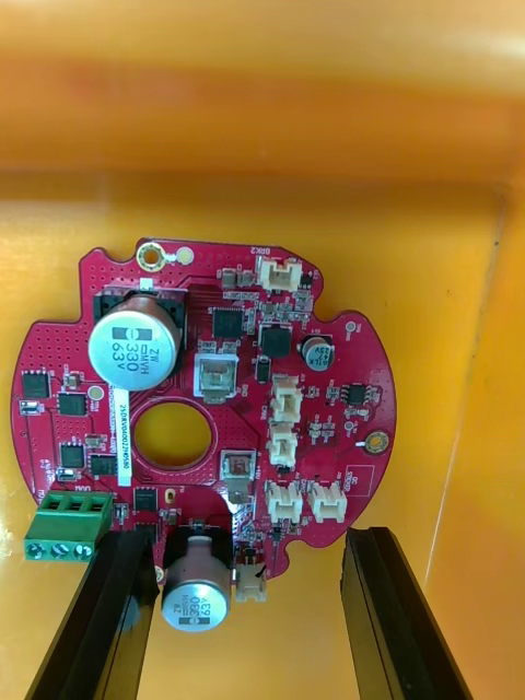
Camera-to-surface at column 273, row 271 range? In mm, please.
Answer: 88 millimeters
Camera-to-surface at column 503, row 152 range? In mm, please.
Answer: 103 millimeters
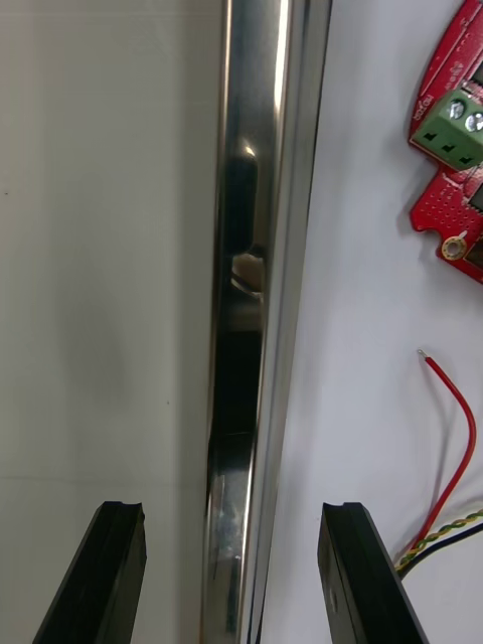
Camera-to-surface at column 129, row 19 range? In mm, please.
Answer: 87 millimeters
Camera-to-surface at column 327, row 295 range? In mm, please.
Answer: 110 millimeters
